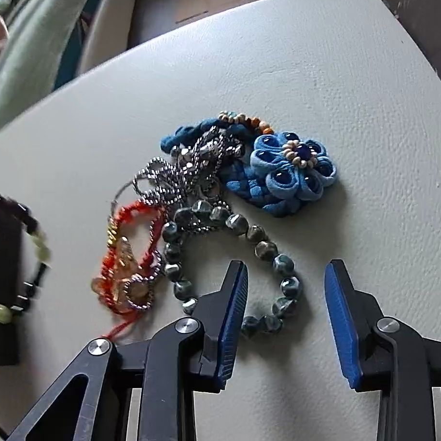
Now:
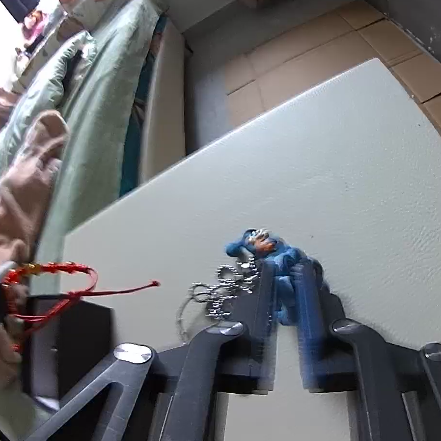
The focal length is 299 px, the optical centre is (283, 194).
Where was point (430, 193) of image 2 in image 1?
[408, 105]
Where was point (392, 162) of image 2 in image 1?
[367, 69]
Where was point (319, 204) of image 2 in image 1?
[278, 98]
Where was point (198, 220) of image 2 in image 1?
[130, 112]
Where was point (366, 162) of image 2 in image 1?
[337, 64]
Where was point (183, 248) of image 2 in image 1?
[108, 143]
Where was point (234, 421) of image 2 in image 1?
hidden
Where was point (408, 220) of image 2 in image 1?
[382, 127]
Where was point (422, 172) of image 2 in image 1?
[399, 83]
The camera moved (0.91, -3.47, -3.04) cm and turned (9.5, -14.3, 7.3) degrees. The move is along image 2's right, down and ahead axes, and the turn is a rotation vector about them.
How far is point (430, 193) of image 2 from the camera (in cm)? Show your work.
Match in image 1: (408, 105)
Lens distortion: too large to triangulate
Estimated depth ≈ 16.2 cm
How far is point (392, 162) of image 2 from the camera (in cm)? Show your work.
Match in image 1: (367, 69)
Lens distortion: too large to triangulate
Estimated depth ≈ 18.2 cm
